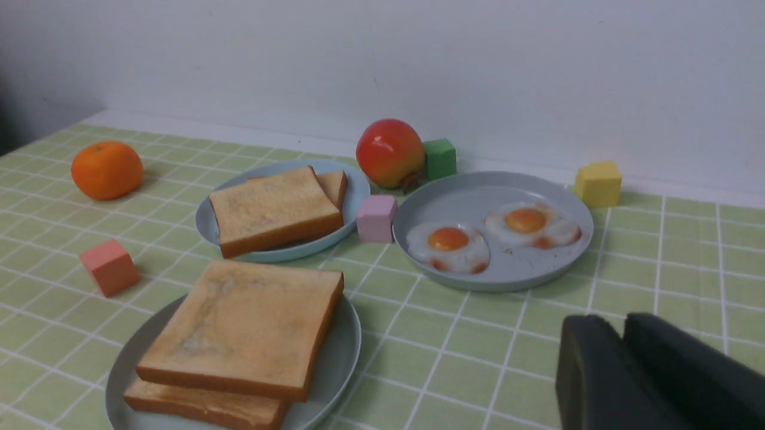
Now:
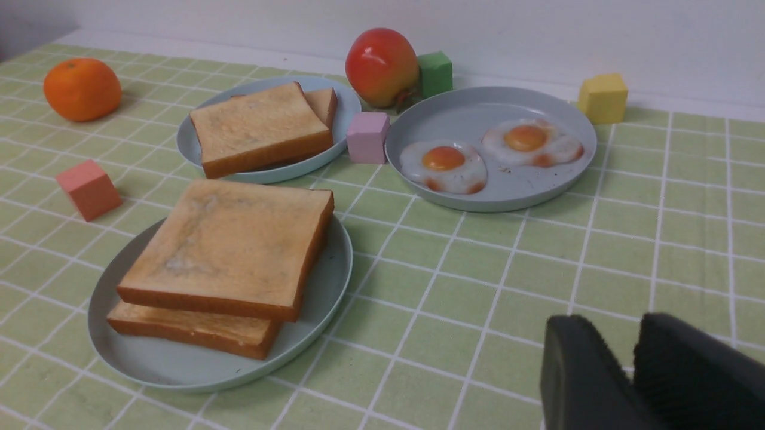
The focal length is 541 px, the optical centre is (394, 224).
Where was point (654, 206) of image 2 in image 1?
[650, 289]
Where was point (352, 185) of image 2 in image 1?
[361, 263]
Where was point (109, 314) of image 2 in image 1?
[126, 391]
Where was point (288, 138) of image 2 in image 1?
[302, 220]
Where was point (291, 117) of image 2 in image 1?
[304, 199]
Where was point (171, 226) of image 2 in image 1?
[189, 307]
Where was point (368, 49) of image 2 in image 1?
[377, 137]
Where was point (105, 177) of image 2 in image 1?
[126, 255]
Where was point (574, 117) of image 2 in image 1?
[571, 201]
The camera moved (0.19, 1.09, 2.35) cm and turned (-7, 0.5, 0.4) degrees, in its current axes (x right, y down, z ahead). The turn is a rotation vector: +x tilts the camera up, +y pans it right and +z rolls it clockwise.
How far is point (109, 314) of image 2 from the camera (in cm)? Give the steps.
Match in image 1: (126, 391)
Lens distortion: small
With the camera's turn undone = (126, 391) rotated by (7, -0.5, -0.4) degrees = (129, 323)
Shift in x = 129 - 109 = 20 px
Pixels from centre = 129 - 394 = -265 px
Depth = (focal length * move right - pixels from centre * move ahead) / shift = (541 * 0.19 - (-265) * 2.35) / 20 = (102.79 - (-622.75)) / 20 = 725.54 / 20 = 36.3 cm
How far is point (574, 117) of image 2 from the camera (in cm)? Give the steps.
Match in image 1: (571, 201)
Lens distortion: small
With the camera's turn undone = (571, 201) rotated by (7, -0.5, -0.4) degrees = (568, 133)
Shift in y = 133 - 117 = 16 px
Pixels from centre = 133 - 224 = -91 px
Depth = (focal length * move down - pixels from centre * move ahead) / shift = (541 * 1.09 - (-91) * 2.35) / 16 = (589.69 - (-213.85)) / 16 = 803.54 / 16 = 50.2 cm
